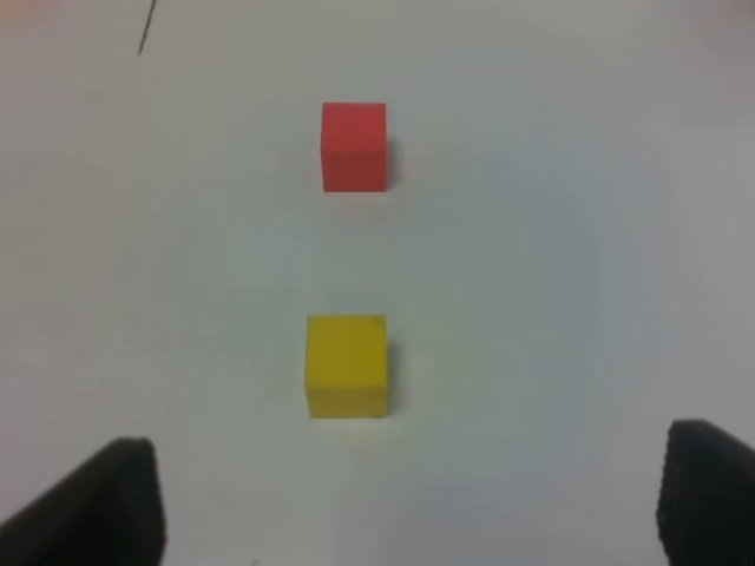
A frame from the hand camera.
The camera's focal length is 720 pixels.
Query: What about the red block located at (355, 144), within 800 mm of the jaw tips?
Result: yes
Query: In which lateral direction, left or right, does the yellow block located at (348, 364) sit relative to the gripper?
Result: left
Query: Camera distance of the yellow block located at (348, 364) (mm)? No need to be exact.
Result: 350 mm
